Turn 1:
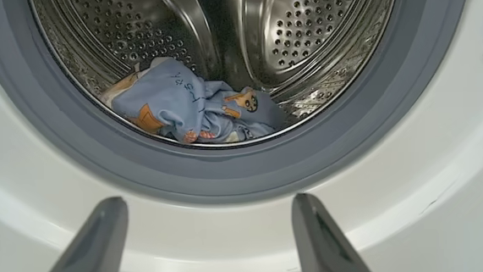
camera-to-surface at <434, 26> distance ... 0.273 m
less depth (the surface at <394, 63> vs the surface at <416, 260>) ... the surface at <394, 63>
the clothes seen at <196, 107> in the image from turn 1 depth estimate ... 0.375 m
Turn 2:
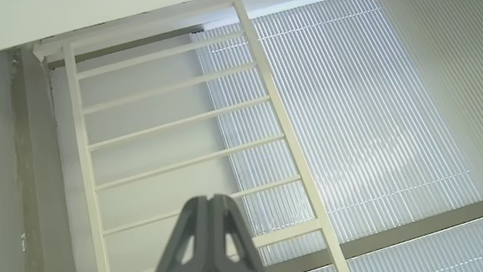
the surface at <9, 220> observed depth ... 1.179 m
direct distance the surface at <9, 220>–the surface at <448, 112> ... 1.443 m
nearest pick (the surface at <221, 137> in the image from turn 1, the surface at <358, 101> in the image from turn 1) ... the surface at <358, 101> in the image from turn 1
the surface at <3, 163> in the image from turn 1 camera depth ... 0.302 m
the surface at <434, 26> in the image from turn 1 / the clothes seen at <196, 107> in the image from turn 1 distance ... 0.201 m
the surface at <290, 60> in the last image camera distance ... 1.512 m
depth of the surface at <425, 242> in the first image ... 0.359 m
